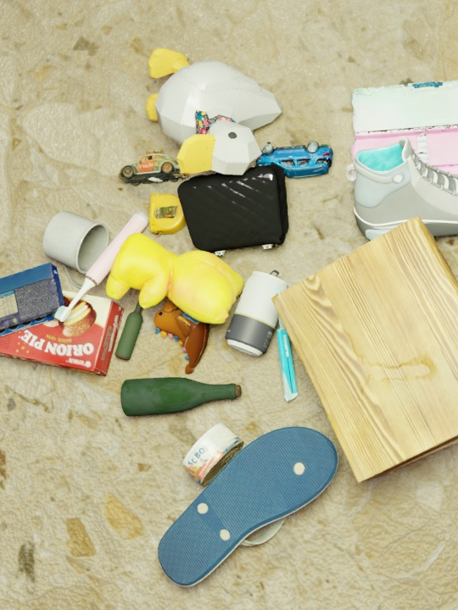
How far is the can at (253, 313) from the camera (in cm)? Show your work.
Opposite edges: (274, 271), (245, 353)
Actual span: about 12.8 cm
Span in pixels = sqrt((274 - 245)^2 + (353 - 271)^2) = 87 px
Focal length: about 780 px
Distance = focal length * actual span / span in pixels = 780 * 12.8 / 87 = 114.8 cm
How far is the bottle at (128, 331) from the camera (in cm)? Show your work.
Opposite edges: (139, 304), (120, 359)
Actual span: about 8.9 cm
Span in pixels = sqrt((139 - 120)^2 + (359 - 304)^2) = 58 px
Distance = focal length * actual span / span in pixels = 780 * 8.9 / 58 = 119.7 cm
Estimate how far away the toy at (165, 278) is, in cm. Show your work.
Opposite edges: (113, 262), (238, 297)
Actual span: about 18.9 cm
Span in pixels = sqrt((238 - 113)^2 + (297 - 262)^2) = 130 px
Distance = focal length * actual span / span in pixels = 780 * 18.9 / 130 = 113.4 cm
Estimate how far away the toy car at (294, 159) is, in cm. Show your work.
Opposite edges: (257, 161), (332, 159)
Actual span: about 11.5 cm
Span in pixels = sqrt((332 - 257)^2 + (161 - 159)^2) = 75 px
Distance = focal length * actual span / span in pixels = 780 * 11.5 / 75 = 119.6 cm
